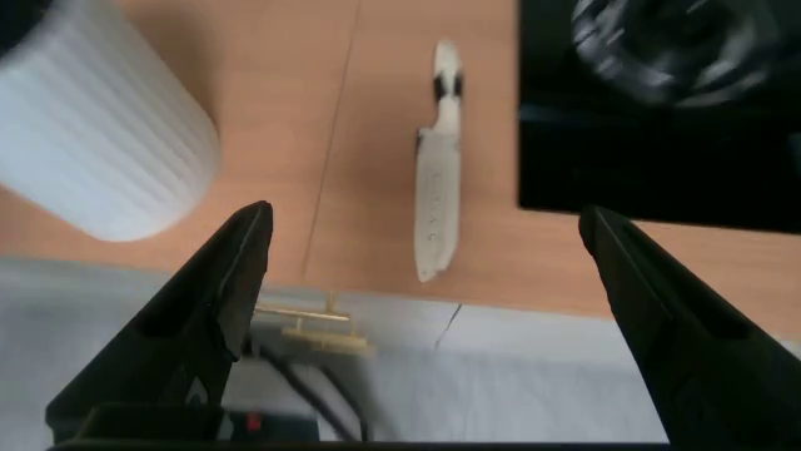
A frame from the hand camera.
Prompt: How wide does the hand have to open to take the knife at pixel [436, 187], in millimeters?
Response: Approx. 43 millimeters

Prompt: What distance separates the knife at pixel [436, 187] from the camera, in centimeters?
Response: Approx. 39.5 centimeters

